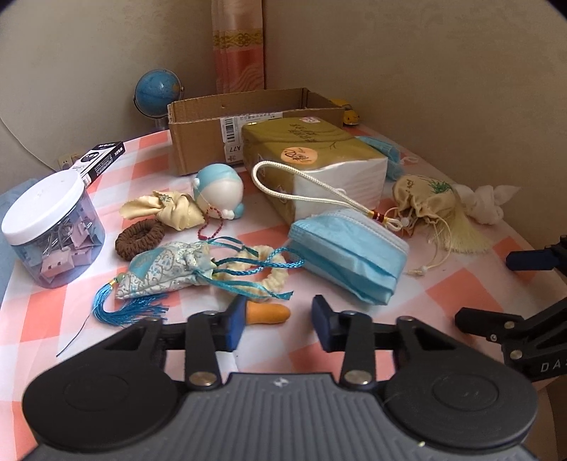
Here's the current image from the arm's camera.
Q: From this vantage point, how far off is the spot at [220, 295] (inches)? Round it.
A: 7 inches
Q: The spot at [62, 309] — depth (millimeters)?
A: 160 millimeters
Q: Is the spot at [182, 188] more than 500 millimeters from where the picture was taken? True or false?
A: False
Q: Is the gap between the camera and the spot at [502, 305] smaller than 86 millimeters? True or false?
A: False
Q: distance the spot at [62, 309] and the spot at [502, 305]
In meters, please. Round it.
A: 0.36 meters
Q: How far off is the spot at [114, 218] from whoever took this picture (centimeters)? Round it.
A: 25 centimeters
